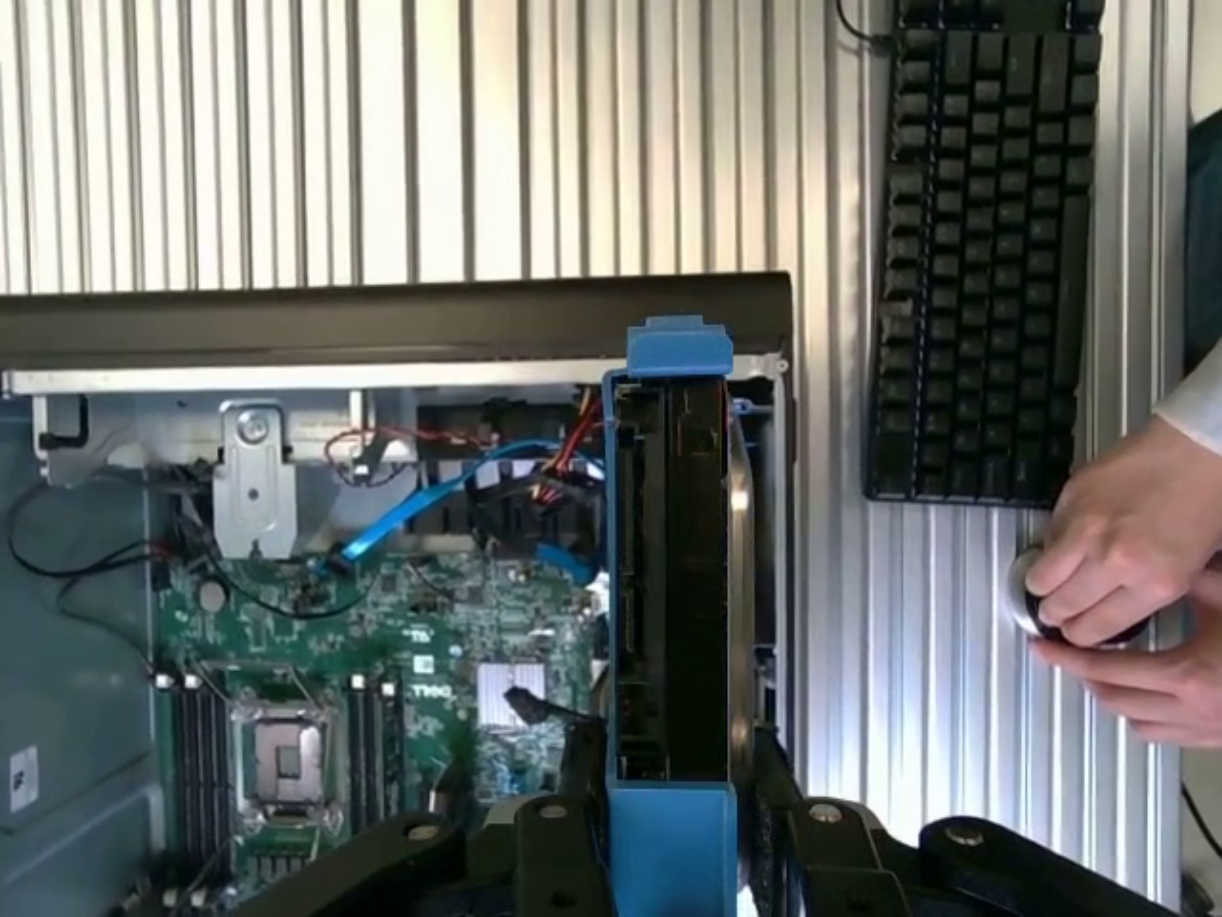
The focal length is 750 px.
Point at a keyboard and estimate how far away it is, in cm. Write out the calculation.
Location: (982, 249)
Opposite edges: (882, 243), (1084, 256)
Apparent size = √((1084 - 882)² + (256 - 243)²) = 202 px
Physical size ≈ 12.0 cm
Distance from the camera = focal length × physical size / apparent size = 750 × 12.0 / 202 = 44.6 cm
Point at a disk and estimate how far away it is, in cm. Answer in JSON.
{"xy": [669, 574], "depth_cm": 12.7}
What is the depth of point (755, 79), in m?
0.493
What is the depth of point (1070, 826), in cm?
49.6
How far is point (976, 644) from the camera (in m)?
0.495
